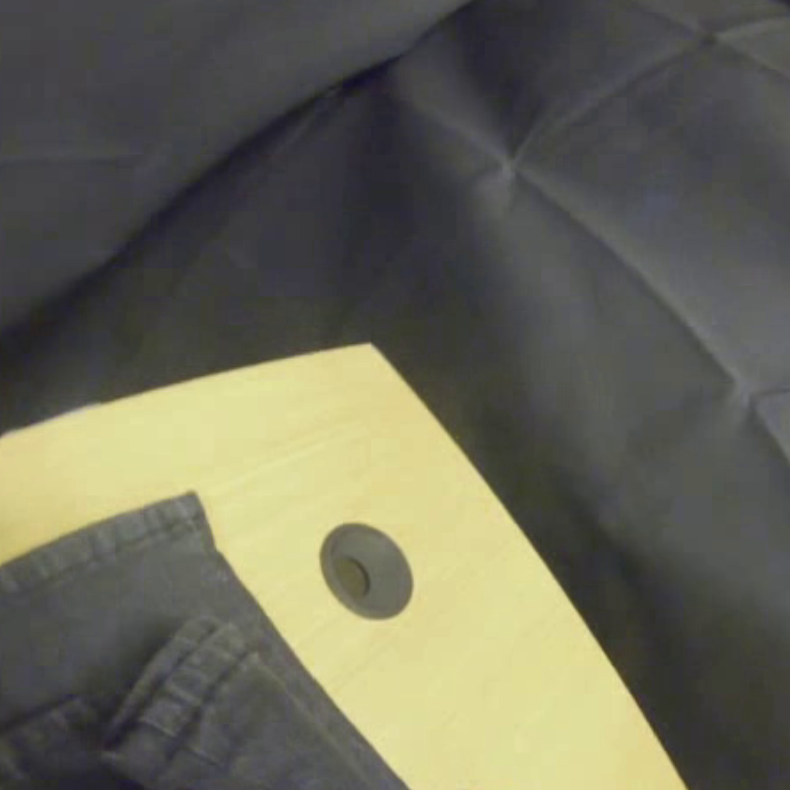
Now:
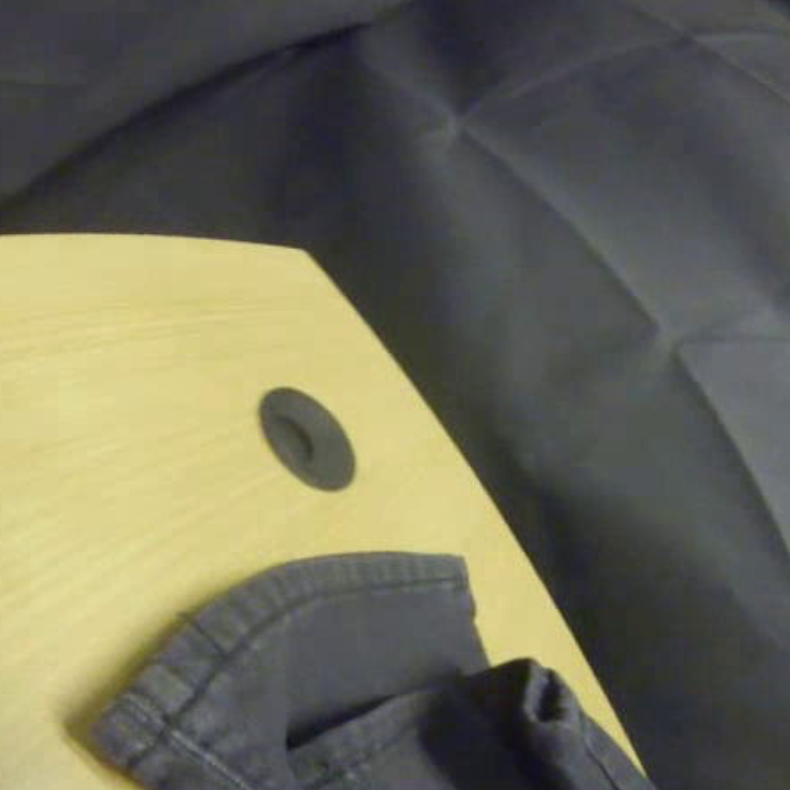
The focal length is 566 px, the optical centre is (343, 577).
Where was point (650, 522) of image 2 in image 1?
[731, 584]
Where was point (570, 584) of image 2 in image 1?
[656, 644]
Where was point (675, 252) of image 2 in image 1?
[742, 296]
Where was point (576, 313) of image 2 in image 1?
[649, 371]
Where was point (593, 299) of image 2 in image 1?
[665, 354]
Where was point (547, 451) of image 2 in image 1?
[629, 516]
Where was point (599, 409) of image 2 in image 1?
[677, 471]
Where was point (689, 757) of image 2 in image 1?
out of view
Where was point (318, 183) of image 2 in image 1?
[385, 242]
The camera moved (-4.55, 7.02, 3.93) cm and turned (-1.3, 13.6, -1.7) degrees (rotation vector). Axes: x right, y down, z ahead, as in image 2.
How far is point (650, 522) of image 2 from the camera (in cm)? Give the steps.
Match in image 1: (731, 584)
Lens distortion: too large to triangulate
Depth: about 52.0 cm
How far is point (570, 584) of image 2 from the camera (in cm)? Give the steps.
Match in image 1: (656, 644)
Lens distortion: too large to triangulate
Depth: about 58.6 cm
